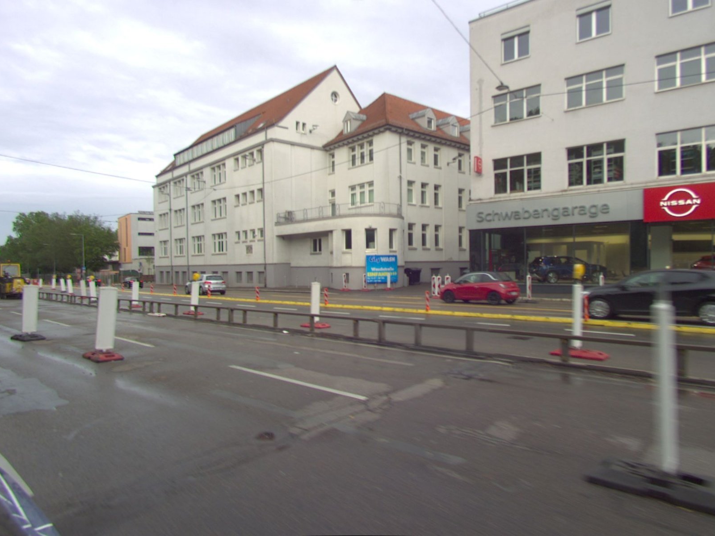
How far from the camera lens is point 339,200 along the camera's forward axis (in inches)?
1718

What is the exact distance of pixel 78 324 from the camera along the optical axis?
1400cm

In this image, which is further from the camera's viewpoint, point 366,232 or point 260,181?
point 260,181

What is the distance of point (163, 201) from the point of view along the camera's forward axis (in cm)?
6298

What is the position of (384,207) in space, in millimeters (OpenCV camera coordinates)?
(2297, -5072, 38693)

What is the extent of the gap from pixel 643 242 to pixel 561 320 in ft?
46.1

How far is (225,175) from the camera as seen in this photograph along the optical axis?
158 feet

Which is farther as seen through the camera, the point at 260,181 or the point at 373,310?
the point at 260,181

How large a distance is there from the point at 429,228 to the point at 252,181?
17799mm

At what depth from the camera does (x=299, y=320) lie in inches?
590

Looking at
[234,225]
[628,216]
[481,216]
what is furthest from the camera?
[234,225]

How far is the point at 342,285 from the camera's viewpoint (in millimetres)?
35570

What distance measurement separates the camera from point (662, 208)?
21901 mm

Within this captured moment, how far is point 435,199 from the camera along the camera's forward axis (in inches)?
1711

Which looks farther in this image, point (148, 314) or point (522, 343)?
point (148, 314)

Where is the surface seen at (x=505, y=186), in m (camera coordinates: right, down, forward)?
(10.82, -5.83, 32.55)

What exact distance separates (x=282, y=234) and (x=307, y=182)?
20.7ft

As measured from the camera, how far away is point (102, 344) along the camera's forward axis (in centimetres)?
974

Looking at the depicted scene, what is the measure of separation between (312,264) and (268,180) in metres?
8.88

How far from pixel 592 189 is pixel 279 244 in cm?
2681

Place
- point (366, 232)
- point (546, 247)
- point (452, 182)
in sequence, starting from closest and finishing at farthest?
1. point (546, 247)
2. point (366, 232)
3. point (452, 182)

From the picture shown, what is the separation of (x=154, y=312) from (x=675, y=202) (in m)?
24.1

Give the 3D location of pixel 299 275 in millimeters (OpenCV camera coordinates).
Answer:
(-5420, 695, 41671)
